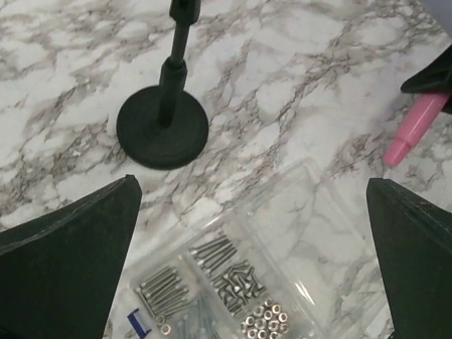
lateral gap from the gripper to the clip stand at column 163, row 124	left by 0.12 m
sensor-to-pink microphone distance	0.50 m
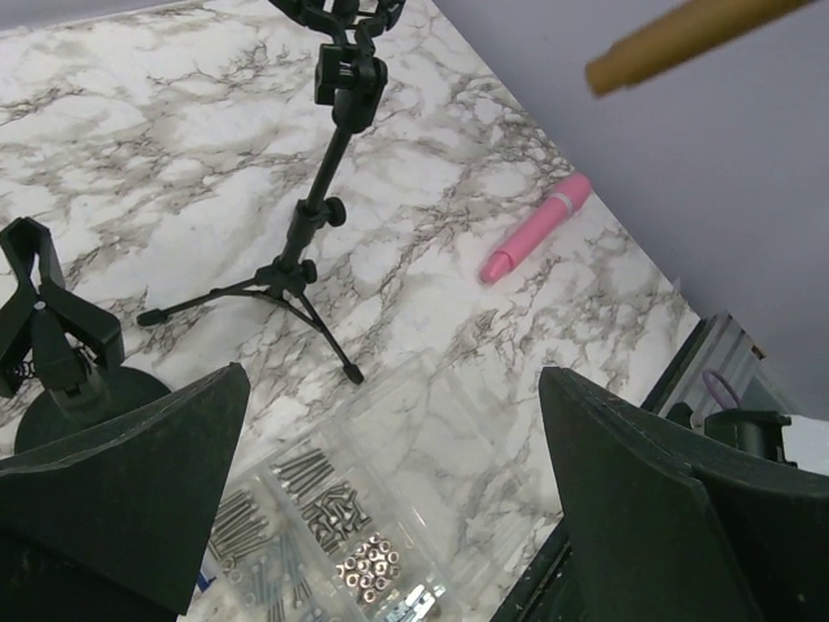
lateral gap from the gripper to the tripod at column 350, row 78	left by 0.03 m
sensor-to-tripod at column 350, row 78 distance	0.25 m
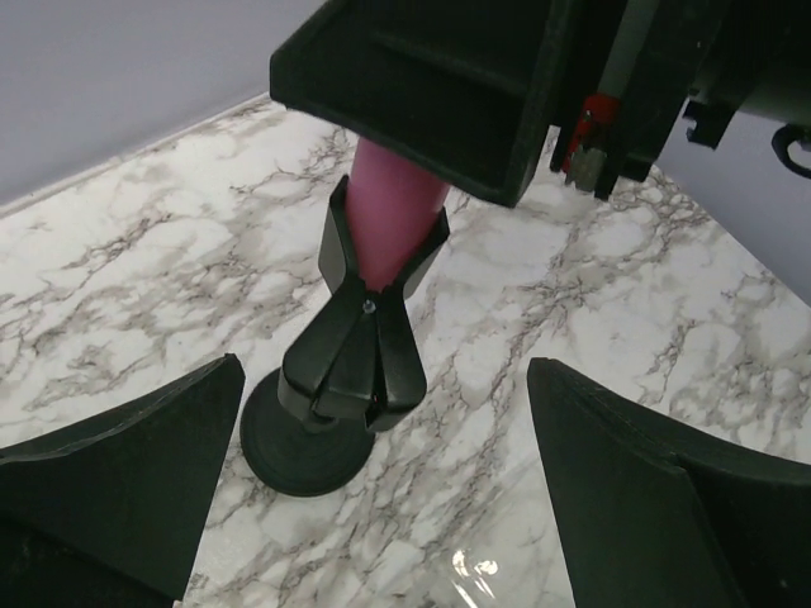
lateral gap from the gripper to the clip stand at column 350, row 379	left by 0.01 m
sensor-to-clip stand at column 350, row 379 distance	0.14 m
